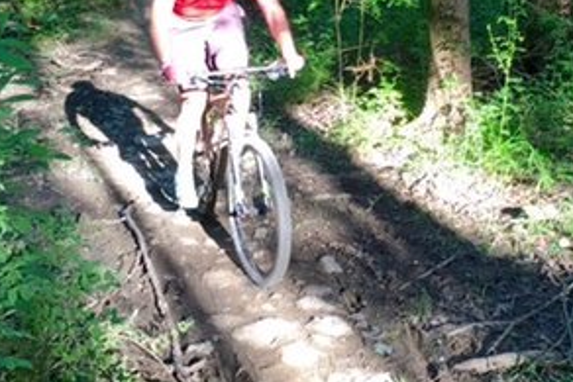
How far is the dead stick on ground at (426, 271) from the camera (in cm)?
477.7
